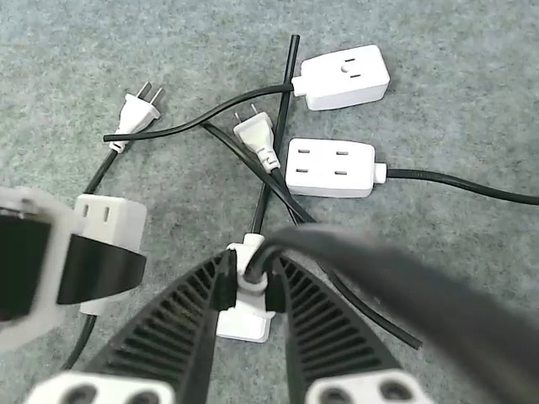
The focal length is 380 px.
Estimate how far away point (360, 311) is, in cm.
21.0
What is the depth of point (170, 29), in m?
0.291
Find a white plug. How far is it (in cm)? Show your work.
Pixel: (341, 79)
Edge pixels: (294, 89), (386, 70)
Span in the image = sqrt((386 - 294)**2 + (89 - 70)**2) = 94 px
Real span ~ 5.6 cm
Depth = focal length * real span / span in the image = 380 * 5.6 / 94 = 22.6 cm
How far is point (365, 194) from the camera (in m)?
0.222
